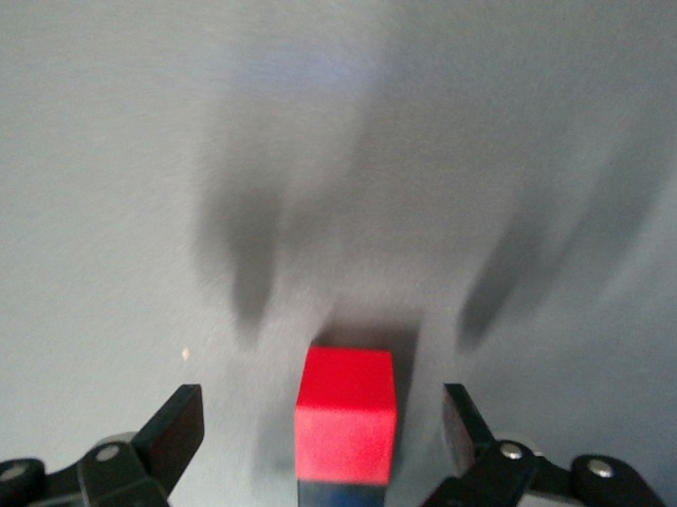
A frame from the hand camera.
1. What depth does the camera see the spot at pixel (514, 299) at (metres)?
Approximately 0.160 m.
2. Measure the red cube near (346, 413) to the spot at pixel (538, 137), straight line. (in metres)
Approximately 0.112 m.
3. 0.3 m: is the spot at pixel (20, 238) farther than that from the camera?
no
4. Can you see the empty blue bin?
no
